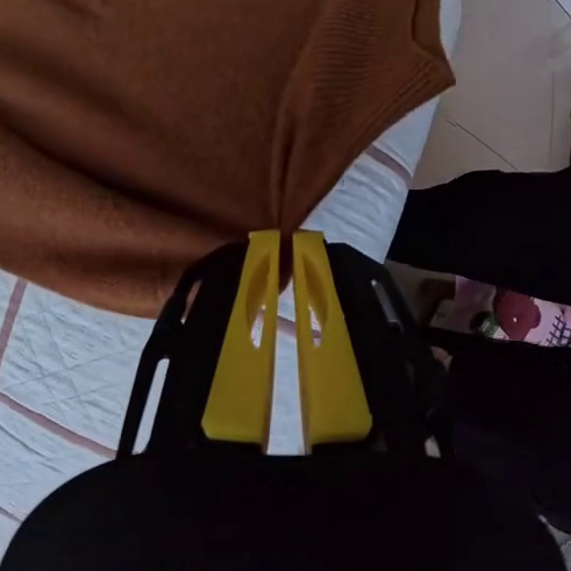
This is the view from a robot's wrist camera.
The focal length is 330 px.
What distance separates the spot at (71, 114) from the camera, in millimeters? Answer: 195
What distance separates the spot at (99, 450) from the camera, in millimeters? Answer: 270
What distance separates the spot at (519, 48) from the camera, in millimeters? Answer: 1000
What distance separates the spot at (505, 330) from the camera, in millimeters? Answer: 617
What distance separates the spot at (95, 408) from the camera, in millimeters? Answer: 265
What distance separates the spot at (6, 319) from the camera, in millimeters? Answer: 240
